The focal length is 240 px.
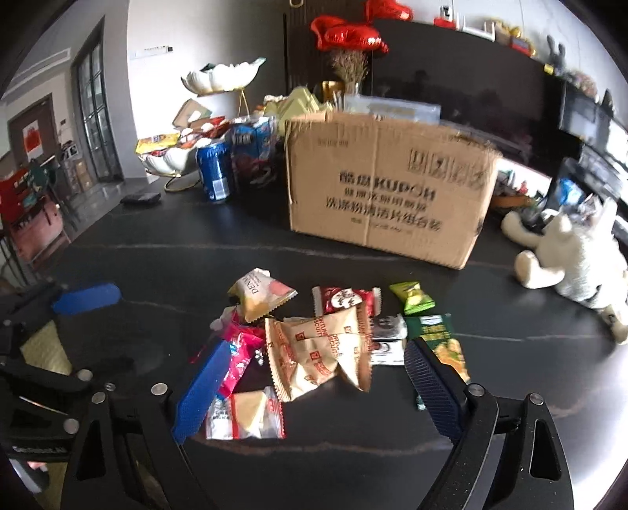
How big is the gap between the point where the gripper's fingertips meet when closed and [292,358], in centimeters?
4.8

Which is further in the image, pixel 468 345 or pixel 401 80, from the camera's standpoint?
pixel 401 80

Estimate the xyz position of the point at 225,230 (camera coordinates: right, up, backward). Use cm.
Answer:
(-13.7, 5.8, -33.8)

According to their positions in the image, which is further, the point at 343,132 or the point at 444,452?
the point at 343,132

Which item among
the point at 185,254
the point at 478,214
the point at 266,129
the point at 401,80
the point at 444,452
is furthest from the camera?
the point at 401,80

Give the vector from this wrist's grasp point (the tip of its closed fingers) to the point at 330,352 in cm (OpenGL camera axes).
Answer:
(0.7, -1.9, -2.8)

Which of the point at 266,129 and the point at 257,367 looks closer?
the point at 257,367

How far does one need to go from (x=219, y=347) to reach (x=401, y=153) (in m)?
0.220

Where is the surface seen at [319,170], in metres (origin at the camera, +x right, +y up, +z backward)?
(0.002, 0.108, -0.248)

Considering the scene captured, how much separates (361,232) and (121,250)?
1.293 feet

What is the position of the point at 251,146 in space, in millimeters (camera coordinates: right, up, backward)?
(-119, 223, -382)

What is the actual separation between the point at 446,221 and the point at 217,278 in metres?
0.266

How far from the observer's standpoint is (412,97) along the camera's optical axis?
115.6 cm

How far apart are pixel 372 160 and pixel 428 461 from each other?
0.888ft

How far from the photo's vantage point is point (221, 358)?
0.099 m

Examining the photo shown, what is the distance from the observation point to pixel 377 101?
39.0 centimetres

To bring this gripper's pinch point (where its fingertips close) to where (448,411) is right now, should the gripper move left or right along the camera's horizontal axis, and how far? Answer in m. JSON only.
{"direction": "right", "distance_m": 0.044}

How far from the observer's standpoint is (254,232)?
33.2 centimetres

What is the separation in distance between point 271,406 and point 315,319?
0.075 meters

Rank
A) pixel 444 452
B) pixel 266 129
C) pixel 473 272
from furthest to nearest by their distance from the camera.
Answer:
pixel 266 129, pixel 473 272, pixel 444 452

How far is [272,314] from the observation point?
23.0cm

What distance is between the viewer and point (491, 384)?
160 millimetres

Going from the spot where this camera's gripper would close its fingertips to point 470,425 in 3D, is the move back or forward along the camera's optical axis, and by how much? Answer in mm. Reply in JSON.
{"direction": "back", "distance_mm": 79}

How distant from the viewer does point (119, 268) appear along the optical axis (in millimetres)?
282

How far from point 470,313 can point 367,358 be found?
0.462 feet

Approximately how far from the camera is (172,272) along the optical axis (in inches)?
10.82

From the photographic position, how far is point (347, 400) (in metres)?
0.167
